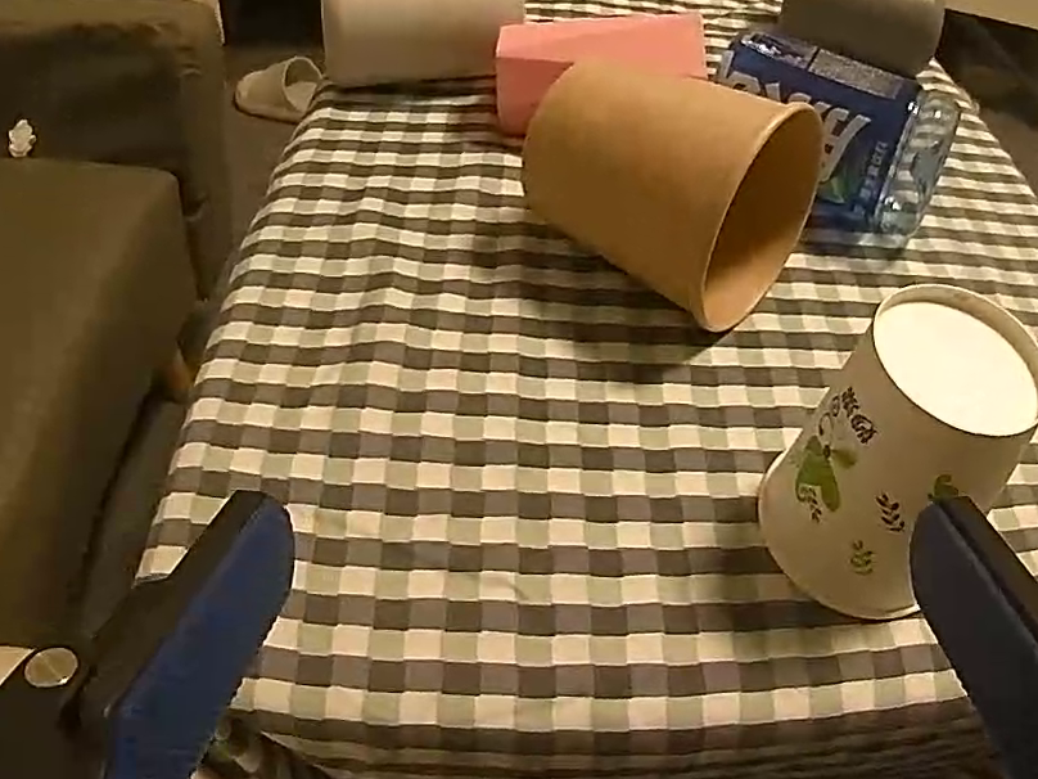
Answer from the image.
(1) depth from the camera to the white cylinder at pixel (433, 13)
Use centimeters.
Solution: 36.9 centimeters.
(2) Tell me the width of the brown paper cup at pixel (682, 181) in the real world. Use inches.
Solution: 2.9 inches.
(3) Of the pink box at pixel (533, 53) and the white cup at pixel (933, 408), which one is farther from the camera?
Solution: The pink box.
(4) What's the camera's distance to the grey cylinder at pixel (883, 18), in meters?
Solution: 0.446 meters.
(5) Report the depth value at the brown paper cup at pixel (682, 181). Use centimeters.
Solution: 25.2 centimeters.
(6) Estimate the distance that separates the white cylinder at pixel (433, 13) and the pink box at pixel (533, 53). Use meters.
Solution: 0.063 meters.
